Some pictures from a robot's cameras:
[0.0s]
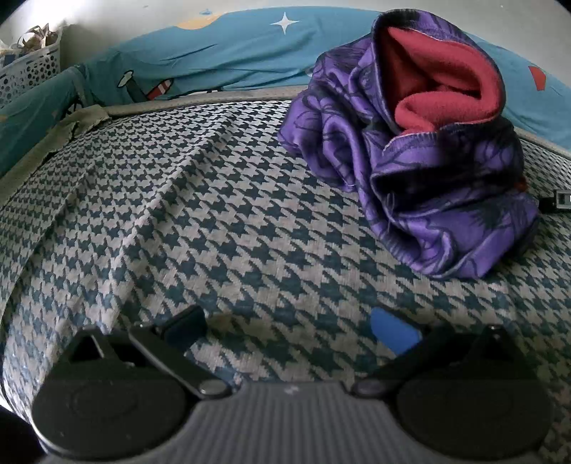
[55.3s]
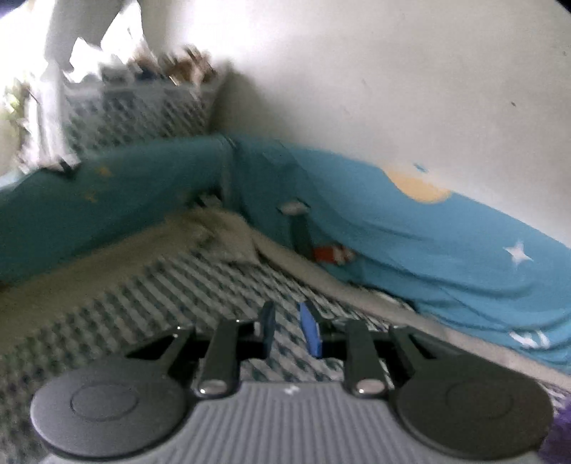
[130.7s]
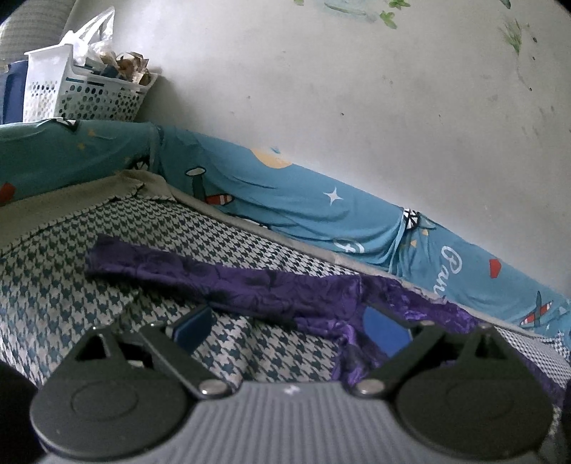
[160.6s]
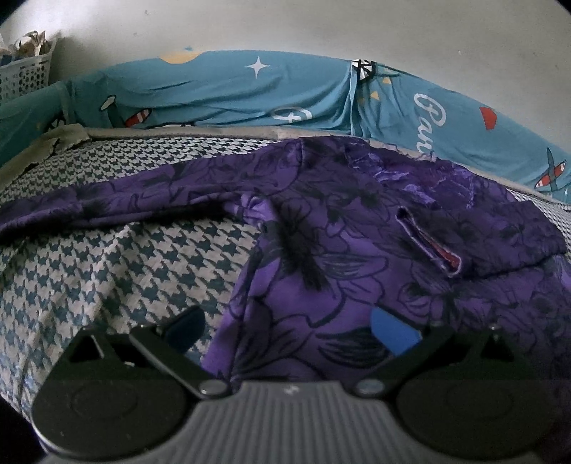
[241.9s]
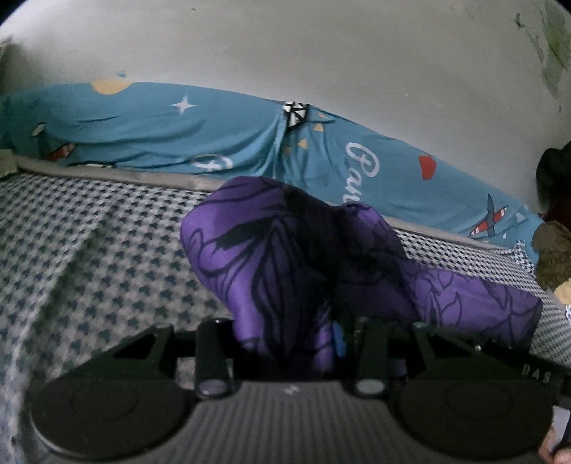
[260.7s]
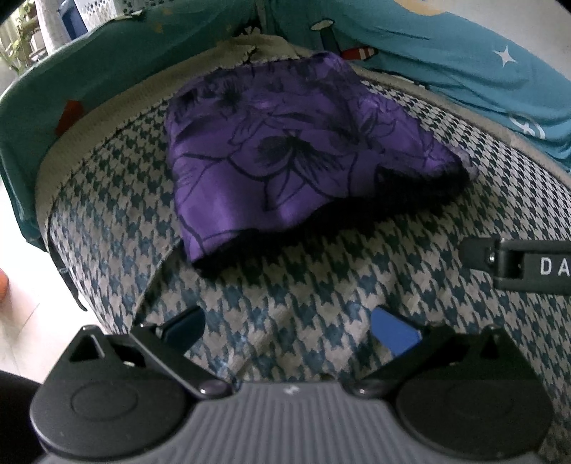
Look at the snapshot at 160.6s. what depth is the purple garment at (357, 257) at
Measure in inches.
Approx. 8.4 inches.
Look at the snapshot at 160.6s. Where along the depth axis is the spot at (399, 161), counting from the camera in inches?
Approx. 15.1 inches.
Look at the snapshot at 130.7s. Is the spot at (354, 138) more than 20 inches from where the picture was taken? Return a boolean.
True
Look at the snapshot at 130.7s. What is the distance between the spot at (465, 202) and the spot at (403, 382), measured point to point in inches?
Approx. 30.7 inches.
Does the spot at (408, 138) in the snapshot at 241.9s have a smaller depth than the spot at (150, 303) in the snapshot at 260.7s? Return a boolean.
False
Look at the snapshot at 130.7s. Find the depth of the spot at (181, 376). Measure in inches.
Approx. 2.5 inches.
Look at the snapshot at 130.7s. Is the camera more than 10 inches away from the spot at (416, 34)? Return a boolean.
True
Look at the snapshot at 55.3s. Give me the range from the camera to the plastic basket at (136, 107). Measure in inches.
Approx. 14.6 inches.
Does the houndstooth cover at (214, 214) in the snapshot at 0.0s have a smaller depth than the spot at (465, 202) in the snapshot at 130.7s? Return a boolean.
True
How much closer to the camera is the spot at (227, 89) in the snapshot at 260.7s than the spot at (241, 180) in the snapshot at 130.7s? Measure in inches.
15.2 inches.
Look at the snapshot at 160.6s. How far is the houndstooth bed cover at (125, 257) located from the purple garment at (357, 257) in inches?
Approx. 7.7 inches.
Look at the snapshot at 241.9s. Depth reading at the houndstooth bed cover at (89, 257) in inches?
Approx. 9.6 inches.
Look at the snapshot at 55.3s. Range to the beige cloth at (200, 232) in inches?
Approx. 15.5 inches.
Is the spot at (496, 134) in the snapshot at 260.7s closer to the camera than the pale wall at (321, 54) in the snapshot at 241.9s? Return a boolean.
True
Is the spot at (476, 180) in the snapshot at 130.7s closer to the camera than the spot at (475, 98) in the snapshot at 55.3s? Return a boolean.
False
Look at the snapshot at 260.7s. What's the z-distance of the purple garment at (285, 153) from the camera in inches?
Approx. 7.7 inches.
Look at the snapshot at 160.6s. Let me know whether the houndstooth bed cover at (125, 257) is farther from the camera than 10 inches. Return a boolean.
False
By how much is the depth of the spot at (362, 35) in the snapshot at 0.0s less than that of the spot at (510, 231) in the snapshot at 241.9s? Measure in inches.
13.0 inches.
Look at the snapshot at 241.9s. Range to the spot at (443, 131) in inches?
Approx. 22.8 inches.
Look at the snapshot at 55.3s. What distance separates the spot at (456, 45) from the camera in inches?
Approx. 11.0 inches.
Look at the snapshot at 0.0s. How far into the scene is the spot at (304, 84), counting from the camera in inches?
Approx. 15.5 inches.
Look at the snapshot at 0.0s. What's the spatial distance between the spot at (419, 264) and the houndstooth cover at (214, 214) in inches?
Approx. 6.3 inches.
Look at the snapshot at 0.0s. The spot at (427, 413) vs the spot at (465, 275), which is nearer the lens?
The spot at (427, 413).
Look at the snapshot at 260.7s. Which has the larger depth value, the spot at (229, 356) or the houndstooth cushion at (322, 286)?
The houndstooth cushion at (322, 286).
